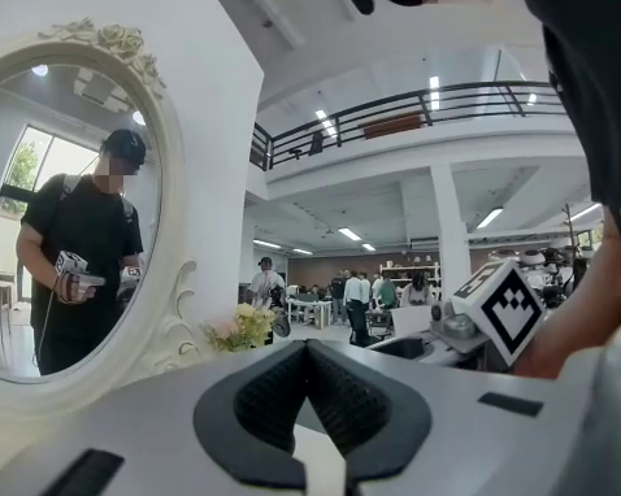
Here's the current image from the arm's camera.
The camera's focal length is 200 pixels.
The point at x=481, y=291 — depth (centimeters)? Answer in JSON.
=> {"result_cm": 14}
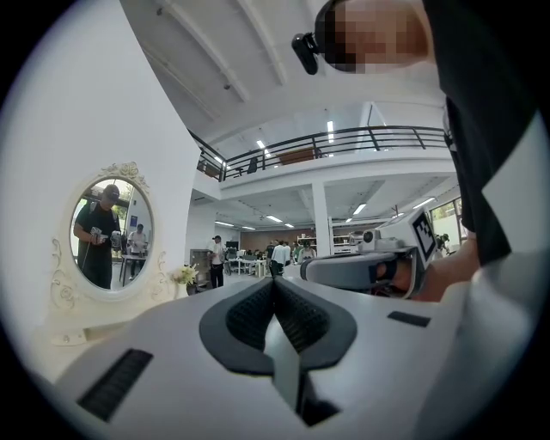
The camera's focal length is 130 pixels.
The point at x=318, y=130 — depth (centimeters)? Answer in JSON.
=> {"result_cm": 380}
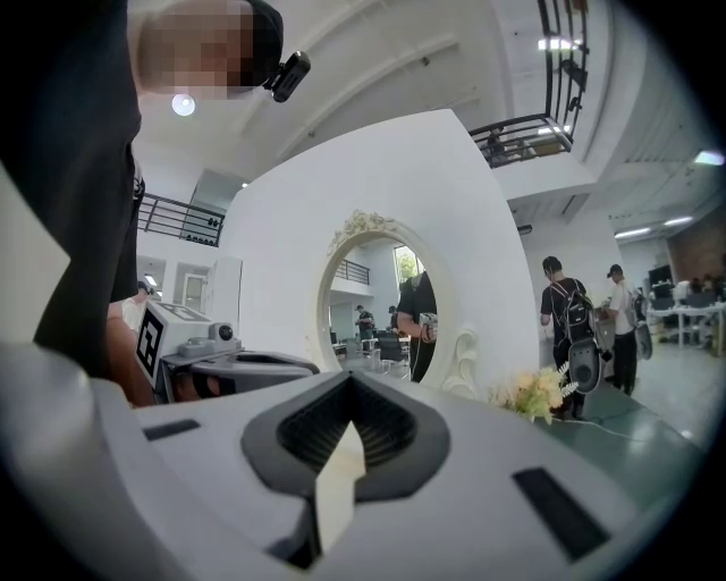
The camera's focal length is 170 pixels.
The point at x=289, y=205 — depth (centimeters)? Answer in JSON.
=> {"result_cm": 106}
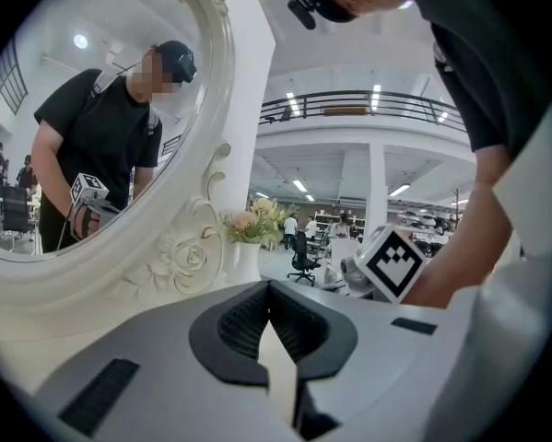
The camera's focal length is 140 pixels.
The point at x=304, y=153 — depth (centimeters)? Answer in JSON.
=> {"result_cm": 275}
